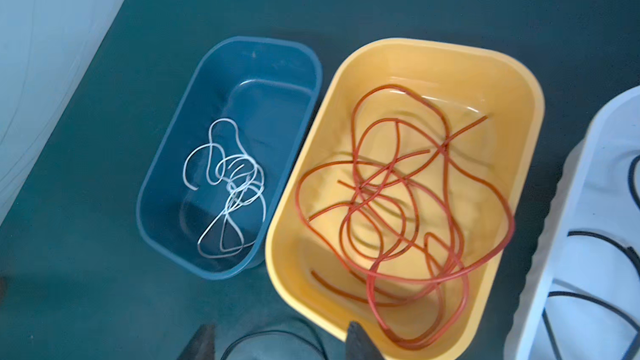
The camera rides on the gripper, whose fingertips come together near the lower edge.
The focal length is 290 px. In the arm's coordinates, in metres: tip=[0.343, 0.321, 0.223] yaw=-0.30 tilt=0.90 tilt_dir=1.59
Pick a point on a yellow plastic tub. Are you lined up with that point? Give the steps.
Yellow plastic tub: pixel (474, 82)
Spot straight below the gripper: (352, 310)
Error right in the picture: about 0.131 m
Error up in the picture: about 0.180 m
Picture right, in the arm's axes = (cos(yaw), sin(yaw)) = (cos(-0.30), sin(-0.30)) = (0.955, -0.296)
Picture up, in the arm's axes = (-sin(yaw), cos(yaw)) = (0.296, 0.955)
Move = error right * picture right + error up * picture up = 0.131 * (0.955, -0.296) + 0.180 * (0.296, 0.955) = (0.178, 0.133) m
Target = tip + move = (0.343, 0.321) + (0.178, 0.133) = (0.521, 0.454) m
Length of the move = sqrt(0.178^2 + 0.133^2) = 0.222 m
Lined up (within 0.02 m)? 0.222 >= 0.02, so no
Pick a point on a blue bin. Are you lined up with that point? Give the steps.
Blue bin: pixel (254, 83)
Spot straight below the gripper: (352, 310)
Error right in the picture: about -0.102 m
Error up in the picture: about 0.263 m
Picture right, in the arm's axes = (cos(yaw), sin(yaw)) = (cos(-0.30), sin(-0.30)) = (0.955, -0.296)
Picture up, in the arm's axes = (-sin(yaw), cos(yaw)) = (0.296, 0.955)
Move = error right * picture right + error up * picture up = -0.102 * (0.955, -0.296) + 0.263 * (0.296, 0.955) = (-0.020, 0.281) m
Target = tip + move = (0.343, 0.321) + (-0.020, 0.281) = (0.323, 0.602) m
Length of the move = sqrt((-0.020)^2 + 0.281^2) = 0.282 m
Lined up (within 0.02 m)? 0.282 >= 0.02, so no
